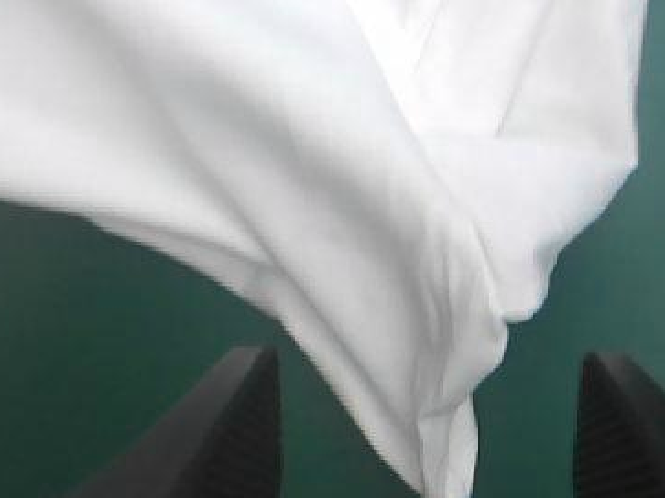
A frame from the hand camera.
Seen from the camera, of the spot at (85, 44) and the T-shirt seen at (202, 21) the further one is the spot at (85, 44).
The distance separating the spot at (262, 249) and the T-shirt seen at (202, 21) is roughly seven centimetres.
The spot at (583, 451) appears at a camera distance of twelve centimetres.
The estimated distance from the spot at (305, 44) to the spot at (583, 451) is sixteen centimetres.
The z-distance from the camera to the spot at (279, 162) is twenty-five centimetres.
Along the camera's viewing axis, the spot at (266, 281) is twenty-nine centimetres out.
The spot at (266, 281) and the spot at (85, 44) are nine centimetres apart.
